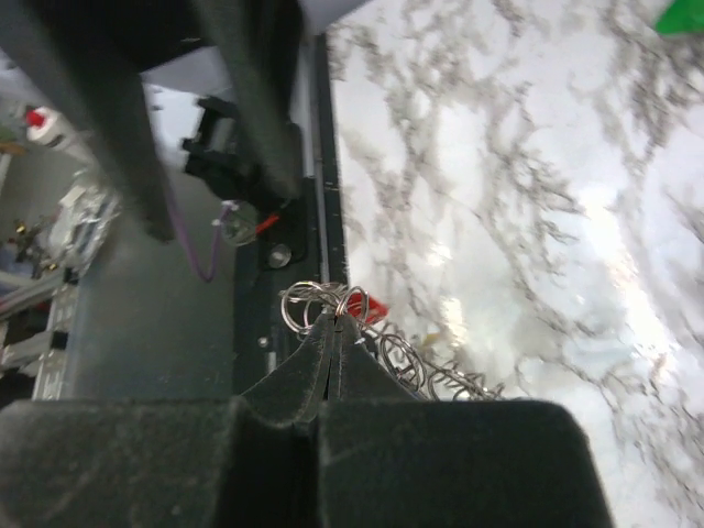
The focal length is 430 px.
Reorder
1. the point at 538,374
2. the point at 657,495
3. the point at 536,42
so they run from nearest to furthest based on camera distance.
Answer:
the point at 657,495 → the point at 538,374 → the point at 536,42

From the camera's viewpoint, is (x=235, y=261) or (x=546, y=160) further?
(x=235, y=261)

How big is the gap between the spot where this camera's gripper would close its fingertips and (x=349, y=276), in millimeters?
311

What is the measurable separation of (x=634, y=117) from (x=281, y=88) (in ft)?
1.124

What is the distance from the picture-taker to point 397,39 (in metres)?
0.535

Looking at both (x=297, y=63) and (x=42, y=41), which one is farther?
(x=297, y=63)

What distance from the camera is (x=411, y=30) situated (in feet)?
1.728

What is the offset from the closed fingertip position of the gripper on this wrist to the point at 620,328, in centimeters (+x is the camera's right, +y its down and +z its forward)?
(20.3, 2.6, 16.7)

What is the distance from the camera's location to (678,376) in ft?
0.948

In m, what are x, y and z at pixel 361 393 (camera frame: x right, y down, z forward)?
(0.001, 0.024, 0.081)

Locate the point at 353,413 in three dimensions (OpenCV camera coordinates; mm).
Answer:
(0, 11, 34)

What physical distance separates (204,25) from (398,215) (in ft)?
1.142

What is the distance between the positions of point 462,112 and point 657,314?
0.263 metres

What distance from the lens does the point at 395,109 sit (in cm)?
50.0

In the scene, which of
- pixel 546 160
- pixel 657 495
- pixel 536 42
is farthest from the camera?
pixel 536 42

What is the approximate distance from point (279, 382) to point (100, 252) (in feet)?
2.586

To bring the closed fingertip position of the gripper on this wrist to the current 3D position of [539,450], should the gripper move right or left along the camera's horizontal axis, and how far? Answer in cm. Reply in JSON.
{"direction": "right", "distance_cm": 2.0}

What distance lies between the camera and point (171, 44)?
16.3 centimetres

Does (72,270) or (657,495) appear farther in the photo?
(72,270)

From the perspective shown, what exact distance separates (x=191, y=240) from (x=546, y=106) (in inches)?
18.99

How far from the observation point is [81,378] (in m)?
0.662

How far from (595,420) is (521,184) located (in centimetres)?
20.5

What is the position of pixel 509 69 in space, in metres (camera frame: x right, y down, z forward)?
(0.158, -0.200, 0.436)

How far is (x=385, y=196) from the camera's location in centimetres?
46.8

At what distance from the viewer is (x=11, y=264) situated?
187.8 centimetres

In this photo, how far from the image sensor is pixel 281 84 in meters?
0.143

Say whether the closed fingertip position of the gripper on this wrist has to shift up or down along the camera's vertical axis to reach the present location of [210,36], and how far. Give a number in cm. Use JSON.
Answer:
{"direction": "up", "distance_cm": 8.1}
